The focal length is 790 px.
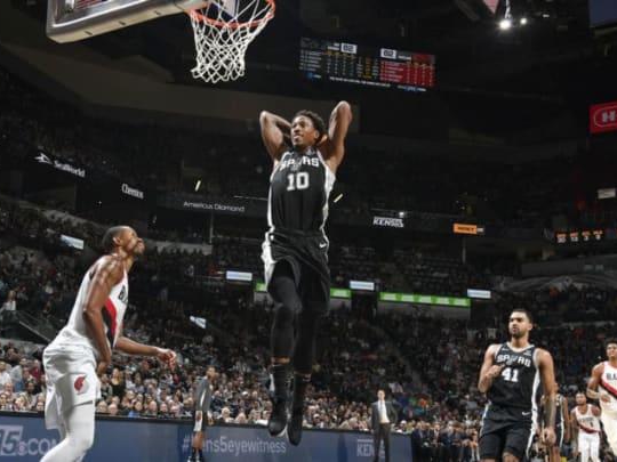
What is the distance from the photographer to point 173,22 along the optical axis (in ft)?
106

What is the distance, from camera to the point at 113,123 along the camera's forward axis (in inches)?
1411

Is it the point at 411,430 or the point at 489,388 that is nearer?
the point at 489,388

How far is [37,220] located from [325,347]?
41.8ft

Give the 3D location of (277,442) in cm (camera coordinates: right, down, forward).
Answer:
(-57, 383, 1423)

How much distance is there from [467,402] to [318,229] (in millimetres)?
25967

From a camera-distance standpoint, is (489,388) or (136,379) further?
(136,379)

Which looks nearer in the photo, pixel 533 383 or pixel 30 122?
pixel 533 383

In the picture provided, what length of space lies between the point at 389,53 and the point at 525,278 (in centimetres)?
1449

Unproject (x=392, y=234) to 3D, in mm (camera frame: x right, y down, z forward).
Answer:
(4404, 180, 41373)

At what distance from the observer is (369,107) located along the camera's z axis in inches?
1646

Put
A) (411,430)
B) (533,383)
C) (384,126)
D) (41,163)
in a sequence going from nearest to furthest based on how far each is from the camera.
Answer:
1. (533,383)
2. (411,430)
3. (41,163)
4. (384,126)

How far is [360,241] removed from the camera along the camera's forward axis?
41604 mm

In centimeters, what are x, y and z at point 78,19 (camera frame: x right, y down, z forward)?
(-244, -224, 826)

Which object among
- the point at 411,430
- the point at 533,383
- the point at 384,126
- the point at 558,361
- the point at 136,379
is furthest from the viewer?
the point at 384,126

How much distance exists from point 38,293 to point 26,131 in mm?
7906

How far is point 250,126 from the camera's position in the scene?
38806 millimetres

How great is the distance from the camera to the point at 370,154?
4077 centimetres

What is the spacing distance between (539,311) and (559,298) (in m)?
1.43

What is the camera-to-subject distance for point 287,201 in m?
5.88

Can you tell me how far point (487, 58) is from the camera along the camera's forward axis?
3866 cm

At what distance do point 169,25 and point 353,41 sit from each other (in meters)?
8.03

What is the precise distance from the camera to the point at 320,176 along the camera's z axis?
19.3ft
